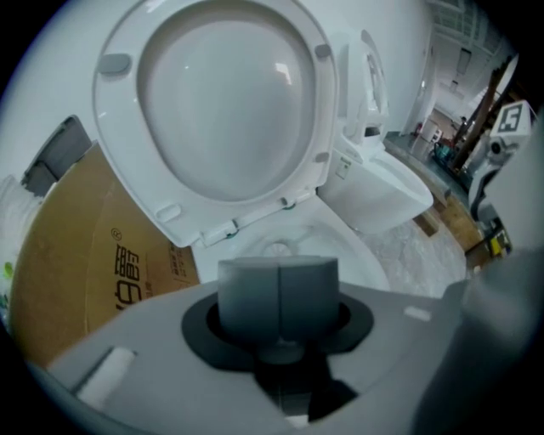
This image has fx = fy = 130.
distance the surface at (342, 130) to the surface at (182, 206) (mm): 677
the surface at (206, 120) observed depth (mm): 130
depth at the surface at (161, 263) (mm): 338
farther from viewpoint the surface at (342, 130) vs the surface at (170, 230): surface at (342, 130)
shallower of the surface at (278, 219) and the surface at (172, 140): surface at (172, 140)
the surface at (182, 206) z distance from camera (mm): 169
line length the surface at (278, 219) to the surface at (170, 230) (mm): 232
